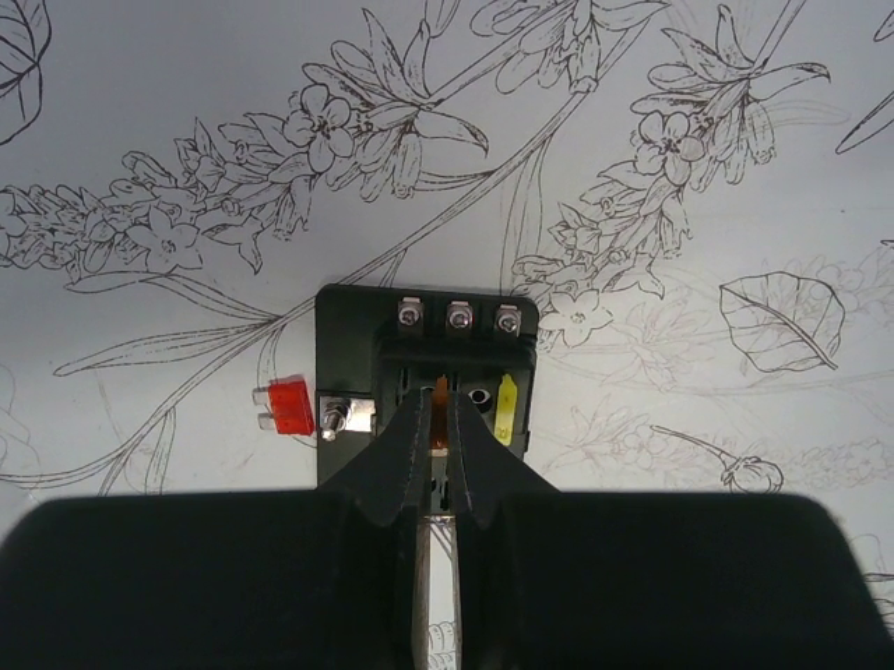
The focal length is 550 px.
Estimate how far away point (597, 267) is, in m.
0.172
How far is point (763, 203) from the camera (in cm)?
16.5
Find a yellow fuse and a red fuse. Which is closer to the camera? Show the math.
Yellow fuse: at (507, 397), depth ≈ 16.7 cm
Red fuse: at (289, 418), depth ≈ 18.8 cm
Depths: 16.7 < 18.8
Closer: yellow fuse
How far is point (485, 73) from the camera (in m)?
0.154
